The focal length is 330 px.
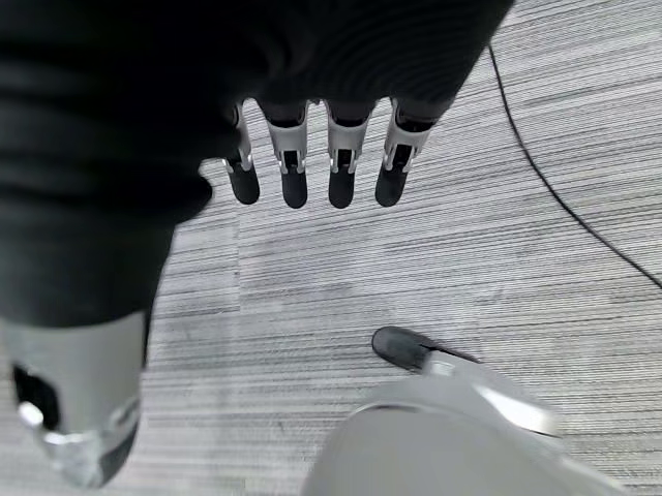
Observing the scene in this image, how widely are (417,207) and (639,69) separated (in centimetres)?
39.9

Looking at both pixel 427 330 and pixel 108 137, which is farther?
pixel 427 330

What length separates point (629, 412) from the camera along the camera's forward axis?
0.45m

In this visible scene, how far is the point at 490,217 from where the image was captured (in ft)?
1.76

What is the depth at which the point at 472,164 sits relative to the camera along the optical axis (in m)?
0.56

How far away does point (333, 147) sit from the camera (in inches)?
6.42

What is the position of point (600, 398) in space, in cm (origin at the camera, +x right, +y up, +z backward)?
(40.5, -19.1, -46.2)

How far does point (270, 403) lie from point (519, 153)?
2.018 ft

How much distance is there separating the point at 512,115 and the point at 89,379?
2.211ft

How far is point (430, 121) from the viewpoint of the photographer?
0.12 meters

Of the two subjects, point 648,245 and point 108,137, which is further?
point 648,245

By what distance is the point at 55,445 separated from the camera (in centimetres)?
7.6

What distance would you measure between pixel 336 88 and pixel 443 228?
52.5 cm

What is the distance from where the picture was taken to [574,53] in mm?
537

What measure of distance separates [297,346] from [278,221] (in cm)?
24.9

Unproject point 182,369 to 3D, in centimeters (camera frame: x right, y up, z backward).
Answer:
(-27.7, -22.1, -68.4)

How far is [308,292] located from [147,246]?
55.1 cm

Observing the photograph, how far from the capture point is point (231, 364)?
648 millimetres

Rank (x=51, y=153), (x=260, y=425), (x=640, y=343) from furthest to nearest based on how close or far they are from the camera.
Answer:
(x=260, y=425) > (x=640, y=343) > (x=51, y=153)

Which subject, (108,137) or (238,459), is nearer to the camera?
(108,137)

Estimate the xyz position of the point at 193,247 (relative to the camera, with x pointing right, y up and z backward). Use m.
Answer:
(-0.267, 0.036, -0.719)

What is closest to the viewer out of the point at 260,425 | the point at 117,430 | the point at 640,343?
the point at 117,430

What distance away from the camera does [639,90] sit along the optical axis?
50.0 cm
